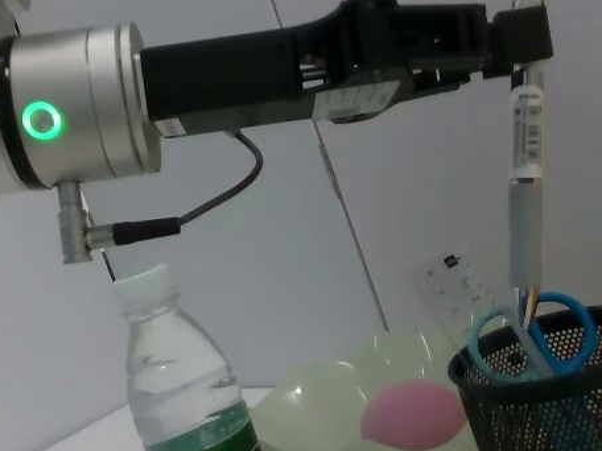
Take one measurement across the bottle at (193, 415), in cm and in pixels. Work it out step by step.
Physical size: about 5.7 cm
Edges: (140, 435), (242, 398)
Size in pixels = sqrt((242 - 140)^2 + (435 - 398)^2) = 109 px
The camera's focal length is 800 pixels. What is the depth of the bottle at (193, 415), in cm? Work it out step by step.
Depth = focal length * physical size / size in pixels = 800 * 5.7 / 109 = 41.8 cm
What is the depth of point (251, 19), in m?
0.66
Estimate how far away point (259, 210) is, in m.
0.73
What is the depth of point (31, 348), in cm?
88.6
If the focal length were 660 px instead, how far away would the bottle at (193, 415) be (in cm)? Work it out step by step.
Depth = focal length * physical size / size in pixels = 660 * 5.7 / 109 = 34.5 cm
